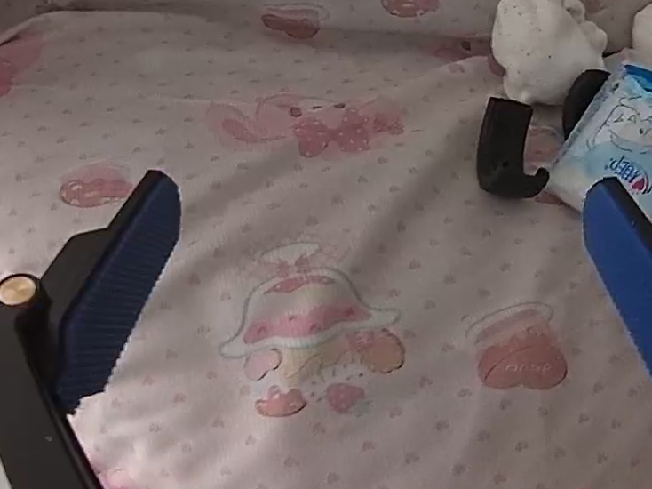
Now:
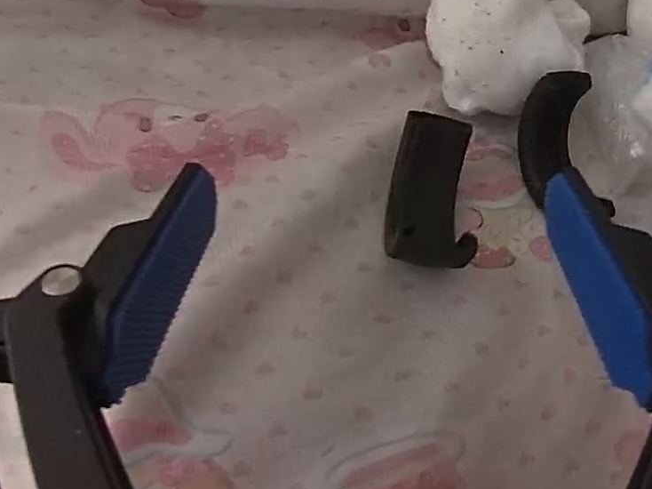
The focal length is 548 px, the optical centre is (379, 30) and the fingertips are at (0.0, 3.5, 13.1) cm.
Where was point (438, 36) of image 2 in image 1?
[503, 47]
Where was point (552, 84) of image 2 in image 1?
[589, 78]
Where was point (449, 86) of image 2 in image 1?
[510, 84]
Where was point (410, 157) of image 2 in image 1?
[491, 129]
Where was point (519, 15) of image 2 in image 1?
[560, 32]
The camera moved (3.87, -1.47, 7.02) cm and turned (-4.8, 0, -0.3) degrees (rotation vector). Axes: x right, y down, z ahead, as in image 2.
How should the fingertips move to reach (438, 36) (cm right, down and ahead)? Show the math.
In image 1: (503, 47)
Lens distortion: small
Without the rotation = (503, 47) rotated by (4.8, 0, 0.3) degrees = (503, 2)
Shift in x = 503 - 438 = 65 px
Pixels from centre = 503 - 379 = 124 px
Depth = (focal length × move right - pixels from centre × move ahead) / shift = (548 × 3.87 - 124 × 7.02) / 65 = (2120.76 - 870.48) / 65 = 1250.28 / 65 = 19.2 cm
Right of the camera = (x - centre x) × depth / focal length = (438 - 379) × 19.2 / 548 = 2.1 cm
Down from the camera = (y - centre y) × depth / focal length = (36 - 30) × 19.2 / 548 = 0.2 cm
From the fingertips = (right, down, depth) - fingertips = (2.1, 0.2, 19.2) - (0.0, 3.5, 13.1) = (2.1, -3.3, 6.1) cm
Between the fingers? no
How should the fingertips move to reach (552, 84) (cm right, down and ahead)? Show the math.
In image 1: (589, 78)
Lens distortion: small
Without the rotation = (589, 78) rotated by (4.8, 0, 0.3) degrees = (588, 33)
Shift in y = 33 - 84 = -51 px
Pixels from centre = 33 - 30 = 3 px
Depth = (focal length × move down - pixels from centre × move ahead) / shift = (548 × (-1.47) - 3 × 7.02) / (-51) = (-805.56 - 21.06) / (-51) = -826.62 / (-51) = 16.2 cm
Right of the camera ≈ 5.3 cm
Down from the camera ≈ 1.7 cm
From the fingertips = (right, down, depth) - fingertips = (5.3, 1.7, 16.2) - (0.0, 3.5, 13.1) = (5.3, -1.8, 3.1) cm
Between the fingers? no
